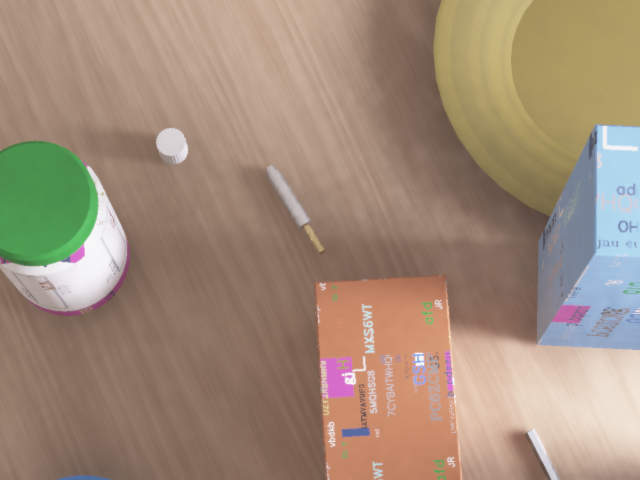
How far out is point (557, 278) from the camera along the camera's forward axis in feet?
2.558

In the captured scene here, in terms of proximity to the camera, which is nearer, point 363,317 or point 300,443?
point 363,317

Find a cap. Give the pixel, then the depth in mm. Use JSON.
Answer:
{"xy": [172, 146], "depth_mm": 868}

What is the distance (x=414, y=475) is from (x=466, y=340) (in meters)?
0.114

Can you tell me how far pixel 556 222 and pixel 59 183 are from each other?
24.3cm

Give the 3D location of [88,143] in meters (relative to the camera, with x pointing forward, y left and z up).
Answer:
(0.885, 0.128, 0.053)

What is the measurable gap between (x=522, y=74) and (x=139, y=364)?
0.864 ft

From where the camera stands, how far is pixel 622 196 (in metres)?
0.670

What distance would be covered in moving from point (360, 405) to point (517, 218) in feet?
0.530

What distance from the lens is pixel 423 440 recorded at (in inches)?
30.19

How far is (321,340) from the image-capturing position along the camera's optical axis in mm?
780

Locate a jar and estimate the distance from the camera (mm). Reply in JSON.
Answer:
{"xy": [58, 230], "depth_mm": 749}

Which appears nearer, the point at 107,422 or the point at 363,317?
the point at 363,317

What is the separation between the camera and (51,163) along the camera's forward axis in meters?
0.758

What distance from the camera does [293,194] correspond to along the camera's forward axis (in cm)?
87.0

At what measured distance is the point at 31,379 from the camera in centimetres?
85.2

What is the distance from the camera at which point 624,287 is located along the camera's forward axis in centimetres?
71.7

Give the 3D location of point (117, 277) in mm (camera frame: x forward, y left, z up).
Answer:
(841, 106, -20)
